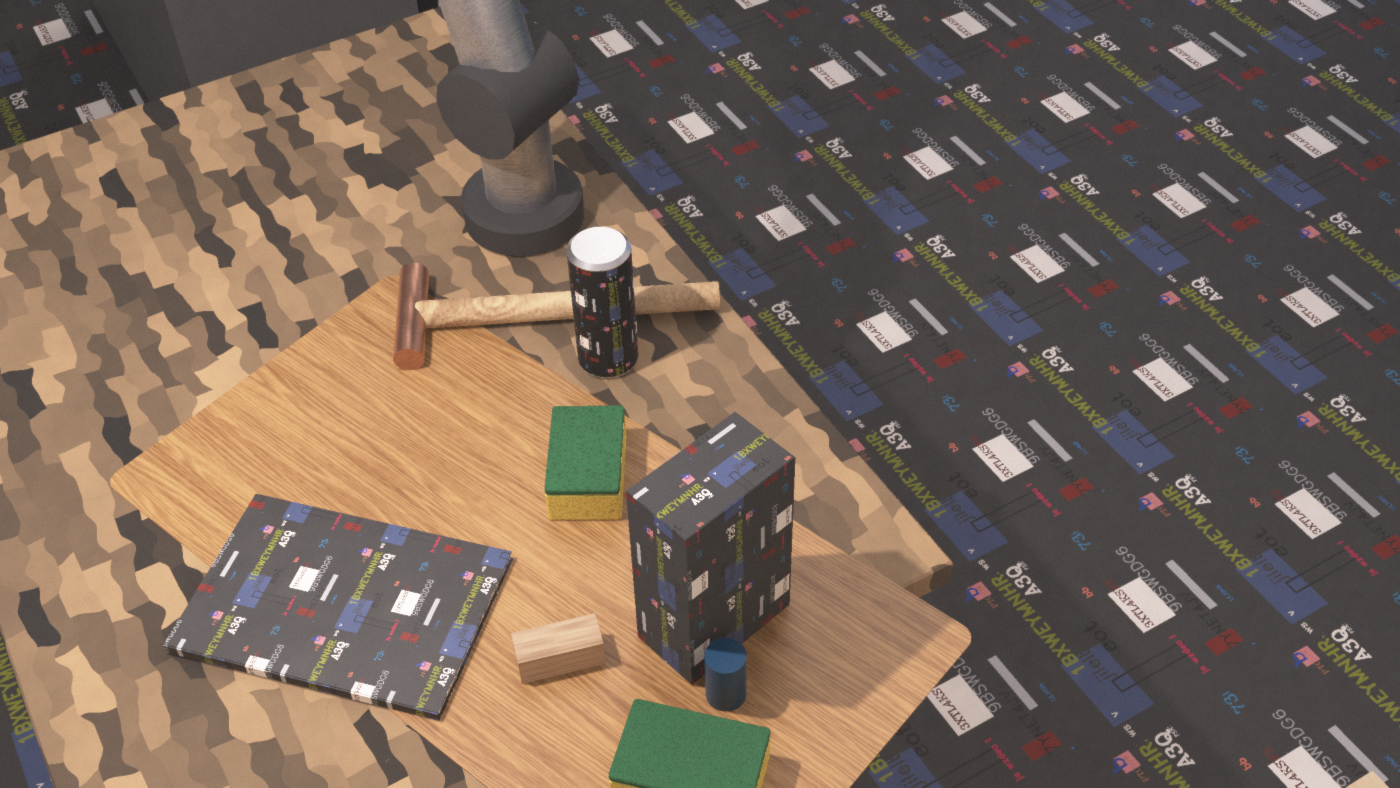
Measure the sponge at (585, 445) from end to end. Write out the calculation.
True size ~ 9.6 cm
Endpoints: (585, 406), (585, 519)
Size in the image = 519 - 406 = 113 px
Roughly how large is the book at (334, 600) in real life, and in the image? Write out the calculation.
True size ~ 22.2 cm
Endpoints: (209, 569), (477, 636)
Size in the image = sqrt((477 - 209)**2 + (636 - 569)**2) = 276 px
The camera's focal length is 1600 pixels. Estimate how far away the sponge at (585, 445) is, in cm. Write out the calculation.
Distance = focal length * true size / size in the image = 1600 * 9.6 / 113 = 135.9 cm
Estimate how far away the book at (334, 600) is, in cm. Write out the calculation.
Distance = focal length * true size / size in the image = 1600 * 22.2 / 276 = 128.7 cm
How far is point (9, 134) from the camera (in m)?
2.609
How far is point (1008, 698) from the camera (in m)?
1.854
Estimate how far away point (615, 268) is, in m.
1.292
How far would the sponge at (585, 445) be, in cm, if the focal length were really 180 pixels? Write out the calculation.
Distance = focal length * true size / size in the image = 180 * 9.6 / 113 = 15.3 cm
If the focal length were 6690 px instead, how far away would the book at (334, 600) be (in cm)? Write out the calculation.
Distance = focal length * true size / size in the image = 6690 * 22.2 / 276 = 538.1 cm
